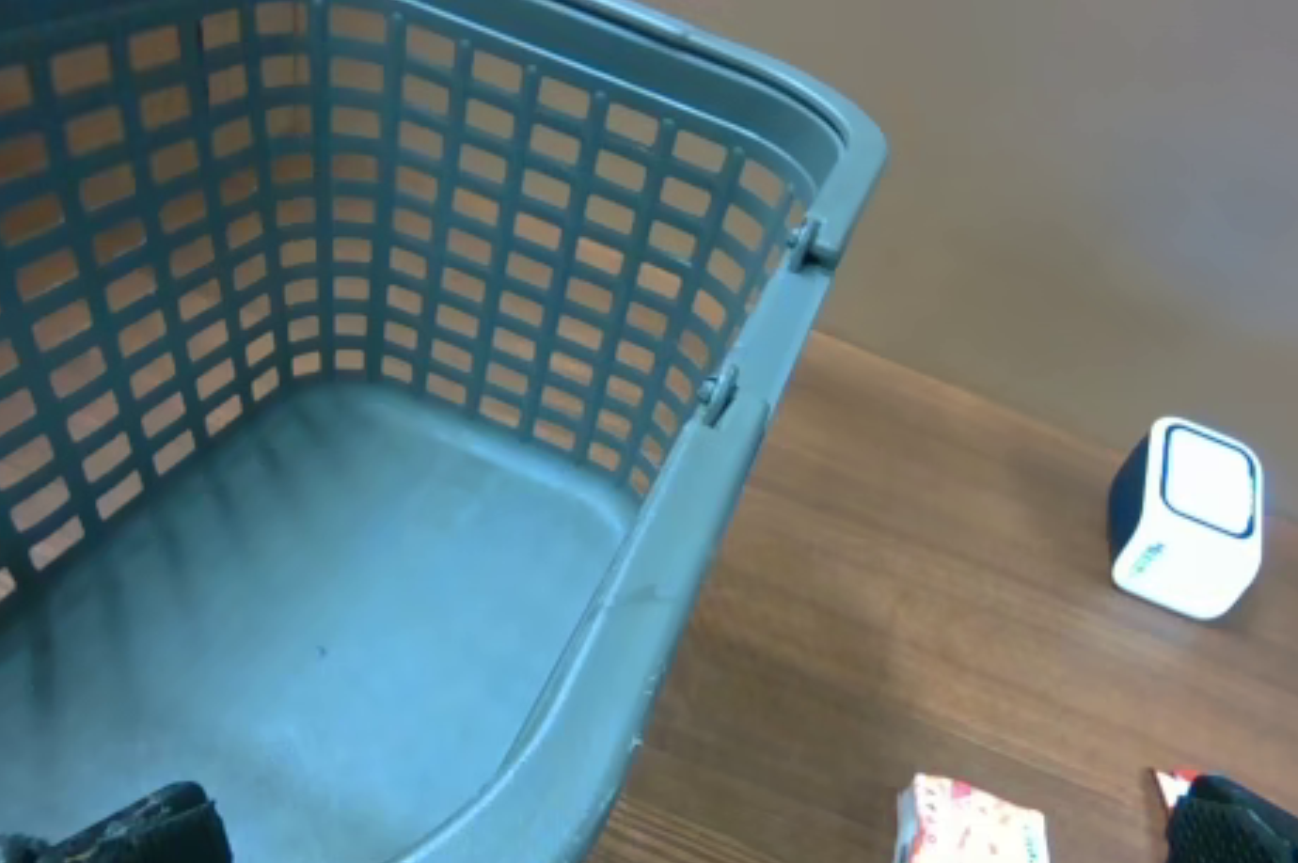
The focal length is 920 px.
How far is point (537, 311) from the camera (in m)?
0.52
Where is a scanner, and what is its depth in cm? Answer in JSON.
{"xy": [1186, 520], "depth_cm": 62.9}
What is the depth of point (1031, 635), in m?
0.60
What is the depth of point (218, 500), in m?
0.47
